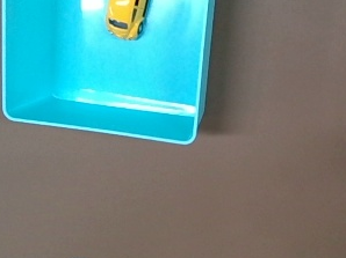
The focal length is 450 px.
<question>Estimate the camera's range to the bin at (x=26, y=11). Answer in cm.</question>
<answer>About 59 centimeters.</answer>
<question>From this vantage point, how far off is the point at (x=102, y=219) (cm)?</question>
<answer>About 71 centimeters.</answer>
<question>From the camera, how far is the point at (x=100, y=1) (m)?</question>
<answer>About 0.63 meters.</answer>
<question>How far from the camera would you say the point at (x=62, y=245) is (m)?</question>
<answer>About 0.73 meters.</answer>
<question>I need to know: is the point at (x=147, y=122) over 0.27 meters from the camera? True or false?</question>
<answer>True.</answer>
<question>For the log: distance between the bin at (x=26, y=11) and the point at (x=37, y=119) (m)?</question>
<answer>About 0.14 meters.</answer>
